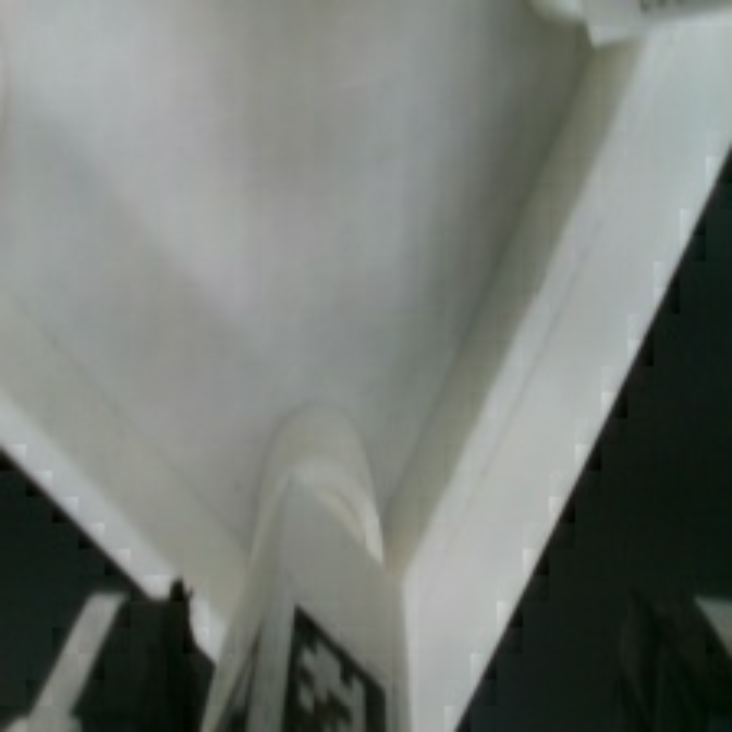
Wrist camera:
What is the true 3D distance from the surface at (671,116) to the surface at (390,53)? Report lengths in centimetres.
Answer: 6.9
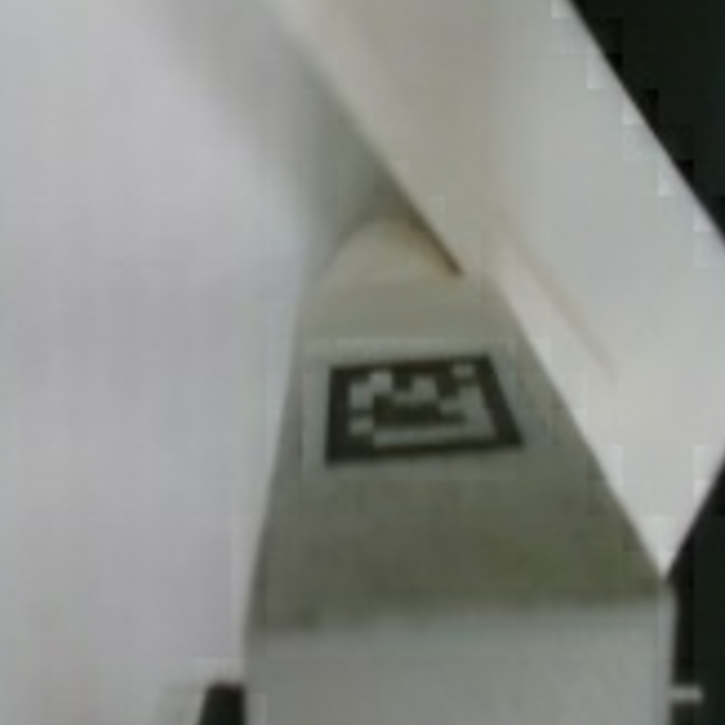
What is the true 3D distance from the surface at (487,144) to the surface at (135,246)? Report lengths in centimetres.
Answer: 6.9
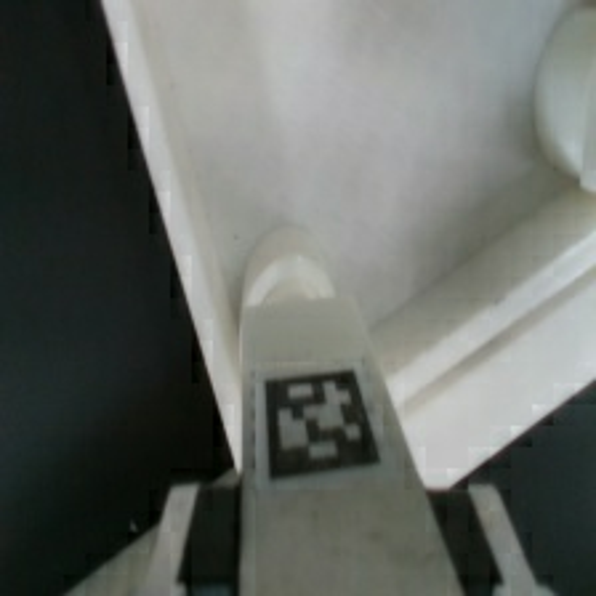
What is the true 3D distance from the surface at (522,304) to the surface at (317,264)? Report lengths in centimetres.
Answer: 6.7
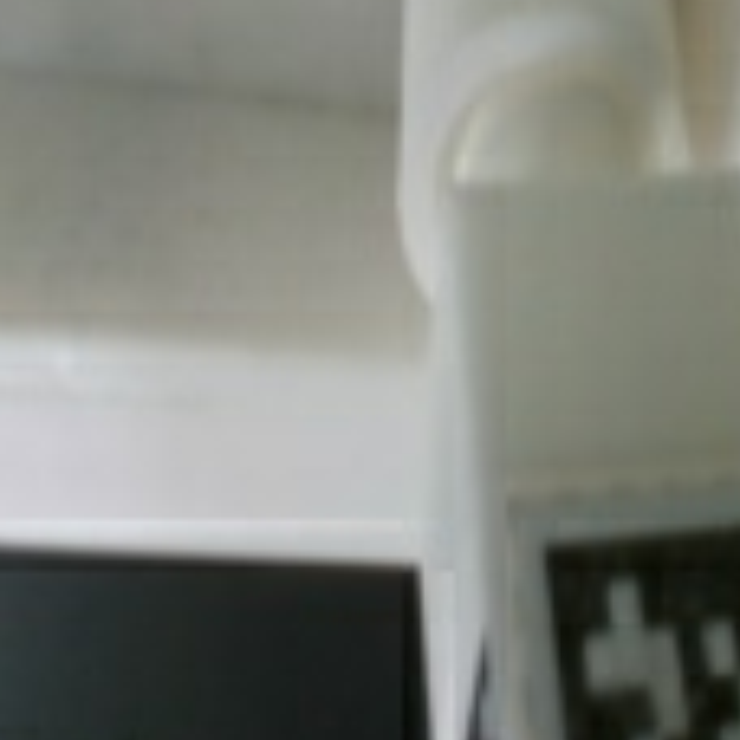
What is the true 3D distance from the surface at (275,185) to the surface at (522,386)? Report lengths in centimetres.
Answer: 6.0
